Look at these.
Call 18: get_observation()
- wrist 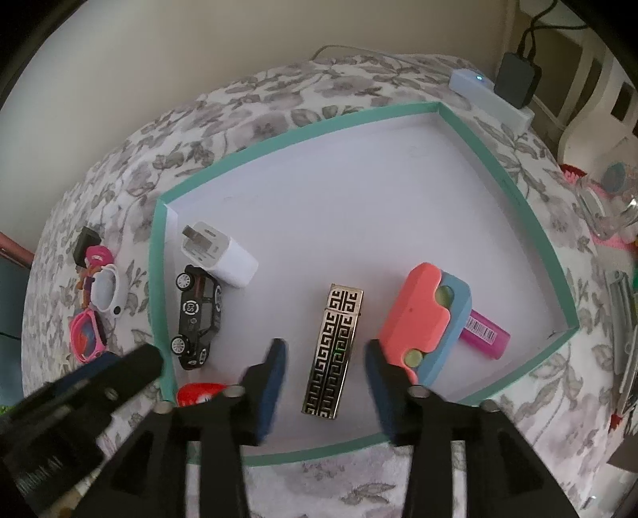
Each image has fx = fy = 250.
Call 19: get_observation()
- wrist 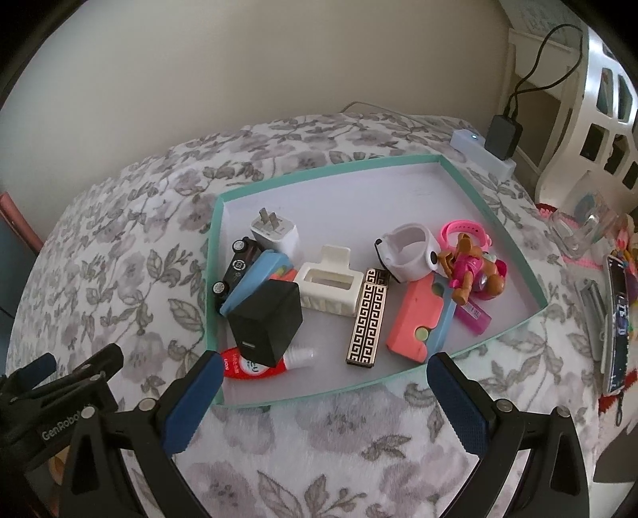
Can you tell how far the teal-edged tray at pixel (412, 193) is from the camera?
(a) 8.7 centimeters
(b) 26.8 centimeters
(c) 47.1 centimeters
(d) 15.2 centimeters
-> (b)
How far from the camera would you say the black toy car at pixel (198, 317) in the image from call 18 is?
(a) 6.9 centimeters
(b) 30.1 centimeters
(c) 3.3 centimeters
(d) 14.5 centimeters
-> (d)
